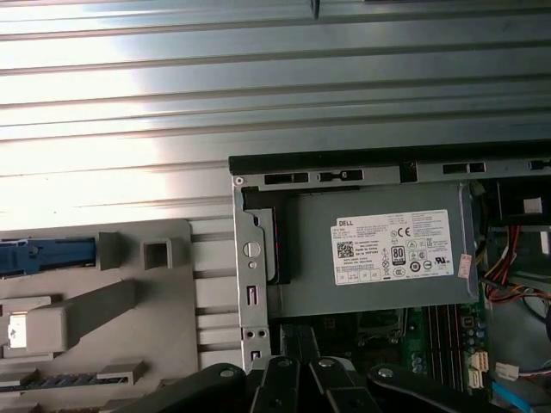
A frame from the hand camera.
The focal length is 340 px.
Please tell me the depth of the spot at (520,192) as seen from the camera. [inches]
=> Estimated at 8.8 in.
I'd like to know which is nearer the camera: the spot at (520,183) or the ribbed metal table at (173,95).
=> The spot at (520,183) is closest.
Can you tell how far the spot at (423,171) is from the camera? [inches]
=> Its depth is about 8.3 in.
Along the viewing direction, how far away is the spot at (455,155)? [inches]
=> Depth: 8.3 in.
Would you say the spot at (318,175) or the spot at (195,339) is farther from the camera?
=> the spot at (195,339)
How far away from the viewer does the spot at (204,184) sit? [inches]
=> Around 14.8 in.
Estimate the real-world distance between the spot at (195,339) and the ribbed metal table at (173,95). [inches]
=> About 10.6 in apart.
